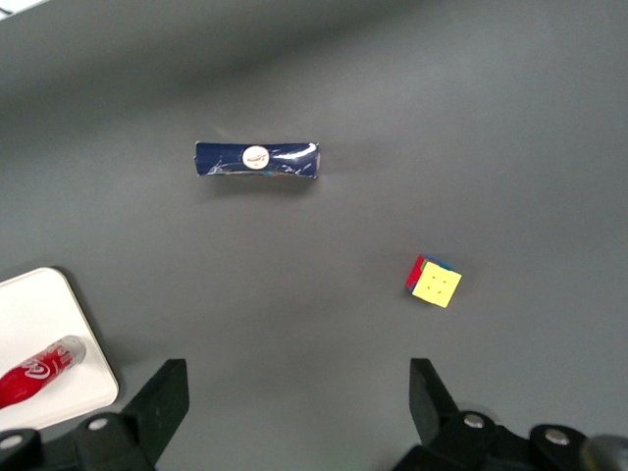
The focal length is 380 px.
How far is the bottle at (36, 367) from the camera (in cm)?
57.0
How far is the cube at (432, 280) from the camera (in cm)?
56.6
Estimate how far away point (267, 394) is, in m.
0.67
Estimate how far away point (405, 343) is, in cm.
64.3
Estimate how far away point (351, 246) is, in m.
0.62
